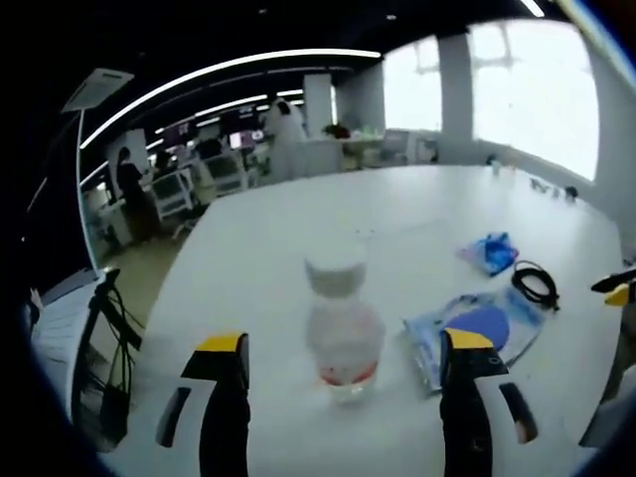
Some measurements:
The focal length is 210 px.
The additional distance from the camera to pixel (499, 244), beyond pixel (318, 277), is 25.9 centimetres.
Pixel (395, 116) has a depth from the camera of 361.1 centimetres.
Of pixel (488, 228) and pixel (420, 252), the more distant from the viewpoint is pixel (488, 228).
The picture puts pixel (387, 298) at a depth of 30.5 centimetres.
